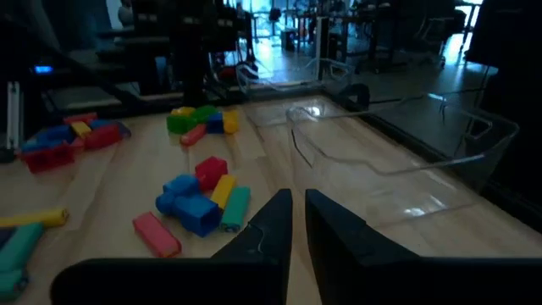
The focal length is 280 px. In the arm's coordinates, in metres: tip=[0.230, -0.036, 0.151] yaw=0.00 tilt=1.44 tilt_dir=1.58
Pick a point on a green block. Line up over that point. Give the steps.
Green block: at (232, 221)
Spot straight below the gripper: below the picture
Gap right in the picture ≈ -0.067 m
Gap up in the picture ≈ 0.162 m
Picture right, in the arm's axes = (cos(yaw), sin(yaw)) = (cos(0.00), sin(0.00)) = (1.000, 0.000)
Picture up, in the arm's axes = (-sin(yaw), cos(yaw)) = (0.000, 1.000)
Move = gap right × picture right + gap up × picture up = -0.067 × (1.000, 0.000) + 0.162 × (0.000, 1.000) = (-0.067, 0.162) m
Goal = tip + move = (0.230, -0.036) + (-0.067, 0.162) = (0.163, 0.126) m
Distance to move = √((-0.067)² + 0.162²) = 0.175 m
Lined up before the move (within 0.02 m)? 0.175 ≥ 0.02, so no
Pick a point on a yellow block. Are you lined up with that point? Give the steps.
Yellow block: at (226, 182)
Spot straight below the gripper: below the picture
Gap right in the picture ≈ -0.086 m
Gap up in the picture ≈ 0.241 m
Picture right, in the arm's axes = (cos(yaw), sin(yaw)) = (cos(0.00), sin(0.00)) = (1.000, 0.000)
Picture up, in the arm's axes = (-sin(yaw), cos(yaw)) = (0.000, 1.000)
Move = gap right × picture right + gap up × picture up = -0.086 × (1.000, 0.000) + 0.241 × (0.000, 1.000) = (-0.086, 0.241) m
Goal = tip + move = (0.230, -0.036) + (-0.086, 0.241) = (0.144, 0.205) m
Distance to move = √((-0.086)² + 0.241²) = 0.256 m
Lined up (within 0.02 m)? 0.256 ≥ 0.02, so no
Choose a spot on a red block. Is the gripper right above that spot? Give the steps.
Red block: at (157, 236)
Spot straight below the gripper: below the picture
Gap right in the picture ≈ -0.149 m
Gap up in the picture ≈ 0.138 m
Picture right, in the arm's axes = (cos(yaw), sin(yaw)) = (cos(0.00), sin(0.00)) = (1.000, 0.000)
Picture up, in the arm's axes = (-sin(yaw), cos(yaw)) = (0.000, 1.000)
Move = gap right × picture right + gap up × picture up = -0.149 × (1.000, 0.000) + 0.138 × (0.000, 1.000) = (-0.149, 0.138) m
Goal = tip + move = (0.230, -0.036) + (-0.149, 0.138) = (0.081, 0.102) m
Distance to move = √((-0.149)² + 0.138²) = 0.203 m
Lined up (within 0.02 m)? 0.203 ≥ 0.02, so no
